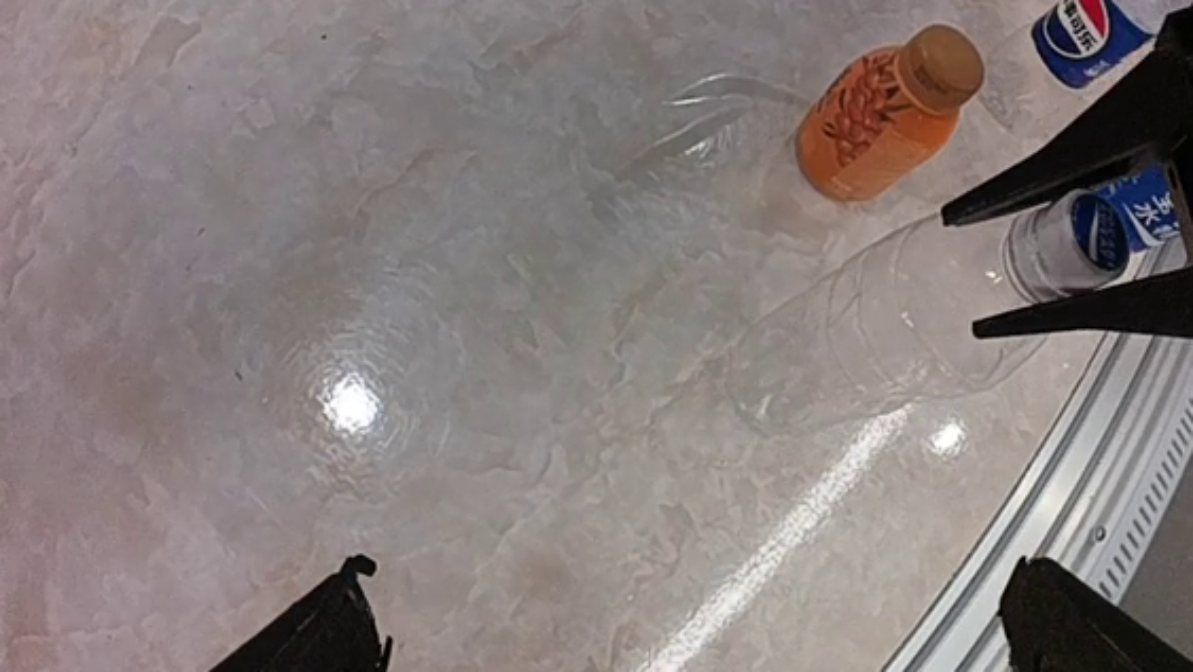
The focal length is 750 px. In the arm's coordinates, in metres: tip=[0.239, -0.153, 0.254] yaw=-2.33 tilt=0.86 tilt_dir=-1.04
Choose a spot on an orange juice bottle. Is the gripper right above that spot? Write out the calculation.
Orange juice bottle: at (886, 113)
Where the gripper would land: (519, 544)
Error right in the picture ≈ 0.159 m
Error up in the picture ≈ 0.197 m
Picture right, in the arm's axes = (cos(yaw), sin(yaw)) = (cos(-2.33), sin(-2.33)) = (-0.688, -0.725)
Picture up, in the arm's axes = (-sin(yaw), cos(yaw)) = (0.725, -0.688)
Move = error right × picture right + error up × picture up = 0.159 × (-0.688, -0.725) + 0.197 × (0.725, -0.688) = (0.033, -0.251) m
Goal = tip + move = (0.239, -0.153) + (0.033, -0.251) = (0.272, -0.404) m
Length of the move = √(0.033² + (-0.251)²) = 0.253 m
Lined up (within 0.02 m)? 0.253 ≥ 0.02, so no
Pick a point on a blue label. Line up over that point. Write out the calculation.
Blue label: at (1085, 34)
Where the gripper would land: (519, 544)
Error right in the picture ≈ 0.309 m
Error up in the picture ≈ 0.273 m
Picture right, in the arm's axes = (cos(yaw), sin(yaw)) = (cos(-2.33), sin(-2.33)) = (-0.688, -0.725)
Picture up, in the arm's axes = (-sin(yaw), cos(yaw)) = (0.725, -0.688)
Move = error right × picture right + error up × picture up = 0.309 × (-0.688, -0.725) + 0.273 × (0.725, -0.688) = (-0.015, -0.412) m
Goal = tip + move = (0.239, -0.153) + (-0.015, -0.412) = (0.224, -0.565) m
Length of the move = √((-0.015)² + (-0.412)²) = 0.412 m
Already lined up (within 0.02 m)? 0.412 ≥ 0.02, so no
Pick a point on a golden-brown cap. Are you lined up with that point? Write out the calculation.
Golden-brown cap: at (944, 66)
Where the gripper would land: (519, 544)
Error right in the picture ≈ 0.171 m
Error up in the picture ≈ 0.206 m
Picture right, in the arm's axes = (cos(yaw), sin(yaw)) = (cos(-2.33), sin(-2.33)) = (-0.688, -0.725)
Picture up, in the arm's axes = (-sin(yaw), cos(yaw)) = (0.725, -0.688)
Move = error right × picture right + error up × picture up = 0.171 × (-0.688, -0.725) + 0.206 × (0.725, -0.688) = (0.032, -0.266) m
Goal = tip + move = (0.239, -0.153) + (0.032, -0.266) = (0.271, -0.419) m
Length of the move = √(0.032² + (-0.266)²) = 0.268 m
Lined up (within 0.02 m)? 0.268 ≥ 0.02, so no
